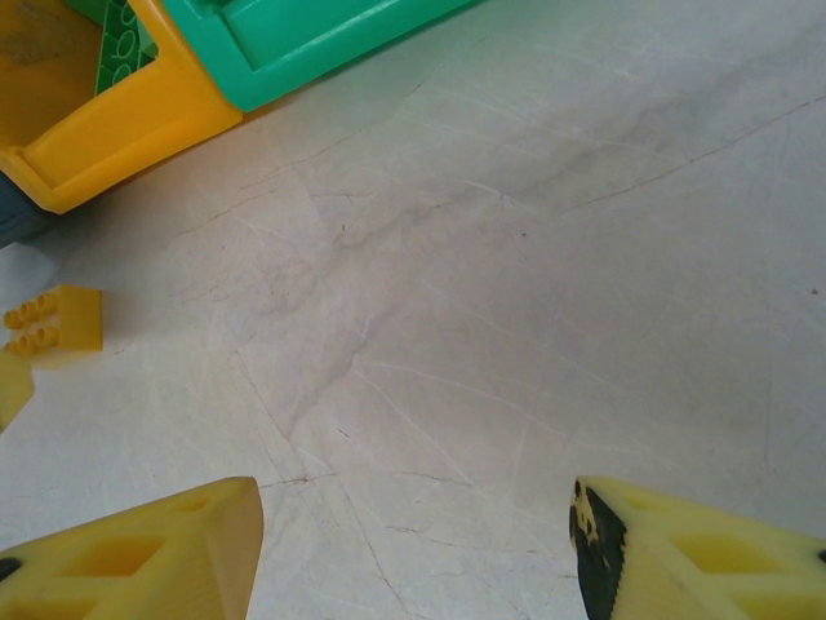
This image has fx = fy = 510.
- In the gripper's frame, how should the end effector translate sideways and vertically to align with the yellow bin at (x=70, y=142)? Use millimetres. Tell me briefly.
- Go 137 mm left and 44 mm up.
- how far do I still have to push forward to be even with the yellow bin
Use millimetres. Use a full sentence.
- Only counting the approach direction, the yellow bin is forward of the fingertip plane by 141 mm.
